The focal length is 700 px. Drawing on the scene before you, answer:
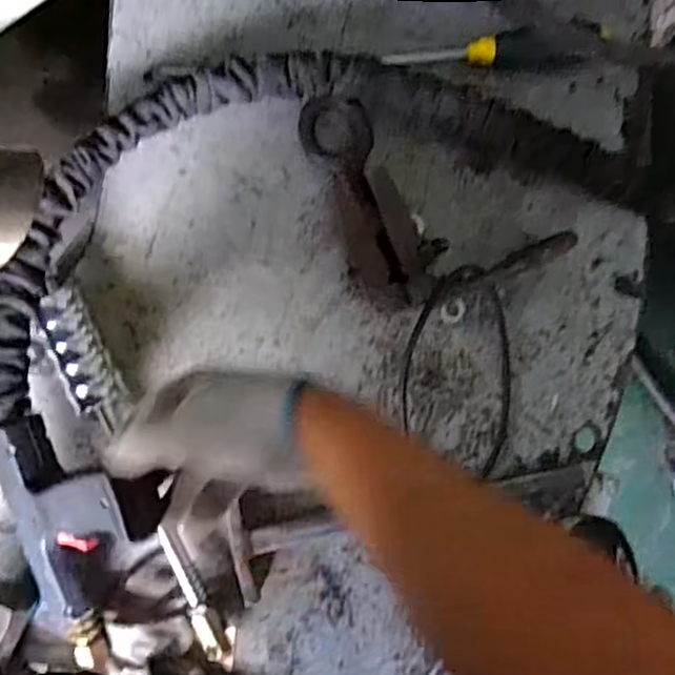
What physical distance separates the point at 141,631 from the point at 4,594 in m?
0.111

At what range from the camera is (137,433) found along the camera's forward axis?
0.435m

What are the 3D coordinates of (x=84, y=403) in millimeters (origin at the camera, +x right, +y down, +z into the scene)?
(-201, 52, 558)

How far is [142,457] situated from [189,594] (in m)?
0.195

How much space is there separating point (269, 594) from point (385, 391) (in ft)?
0.662

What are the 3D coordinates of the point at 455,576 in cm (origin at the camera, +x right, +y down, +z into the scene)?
(5.6, 11.3, 33.3)

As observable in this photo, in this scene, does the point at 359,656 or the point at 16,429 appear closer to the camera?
the point at 16,429

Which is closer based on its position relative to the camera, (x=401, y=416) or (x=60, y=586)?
(x=60, y=586)

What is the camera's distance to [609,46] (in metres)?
0.655

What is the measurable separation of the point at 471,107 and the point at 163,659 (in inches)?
20.84

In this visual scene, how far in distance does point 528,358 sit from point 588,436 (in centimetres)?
9.0

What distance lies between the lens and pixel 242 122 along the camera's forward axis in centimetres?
61.7

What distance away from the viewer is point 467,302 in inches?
24.72

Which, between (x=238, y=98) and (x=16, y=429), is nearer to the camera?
(x=16, y=429)

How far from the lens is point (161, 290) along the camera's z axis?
609 millimetres

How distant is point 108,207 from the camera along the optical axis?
60.9 centimetres

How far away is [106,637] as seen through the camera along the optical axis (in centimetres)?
57.0

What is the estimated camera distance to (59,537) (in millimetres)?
534

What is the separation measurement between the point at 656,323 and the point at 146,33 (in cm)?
103.1

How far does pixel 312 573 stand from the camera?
61.1 cm

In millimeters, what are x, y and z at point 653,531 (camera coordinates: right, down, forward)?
(530, 325, 1180)
